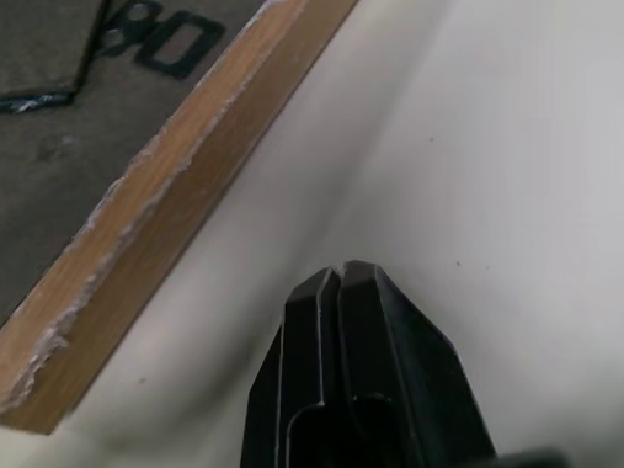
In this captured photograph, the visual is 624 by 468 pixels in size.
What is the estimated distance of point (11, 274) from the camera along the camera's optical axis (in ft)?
0.295

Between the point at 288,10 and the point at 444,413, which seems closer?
the point at 444,413

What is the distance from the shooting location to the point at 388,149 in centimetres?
12.4

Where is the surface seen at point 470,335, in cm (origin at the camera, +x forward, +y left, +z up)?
(10.3, -3.3, -2.1)

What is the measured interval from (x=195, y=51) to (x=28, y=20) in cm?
4.6

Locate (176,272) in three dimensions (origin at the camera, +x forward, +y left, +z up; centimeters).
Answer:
(11.1, 3.1, -0.9)

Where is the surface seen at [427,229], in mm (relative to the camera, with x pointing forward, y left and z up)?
(113, -26, 1)

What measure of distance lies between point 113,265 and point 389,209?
0.064 meters

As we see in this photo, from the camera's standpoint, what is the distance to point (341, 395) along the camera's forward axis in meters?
0.066

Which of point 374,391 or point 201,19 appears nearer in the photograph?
point 374,391

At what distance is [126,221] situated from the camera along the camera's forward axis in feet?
0.277

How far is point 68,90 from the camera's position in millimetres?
110

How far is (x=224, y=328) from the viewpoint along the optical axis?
0.107 m

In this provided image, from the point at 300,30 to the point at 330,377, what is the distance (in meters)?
0.076

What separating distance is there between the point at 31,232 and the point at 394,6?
11.3cm

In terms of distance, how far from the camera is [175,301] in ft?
0.355

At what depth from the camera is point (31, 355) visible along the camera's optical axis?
0.076 metres

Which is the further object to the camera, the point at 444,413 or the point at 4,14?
the point at 4,14

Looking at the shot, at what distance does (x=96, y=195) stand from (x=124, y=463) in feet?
0.183

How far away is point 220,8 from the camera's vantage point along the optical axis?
0.384ft
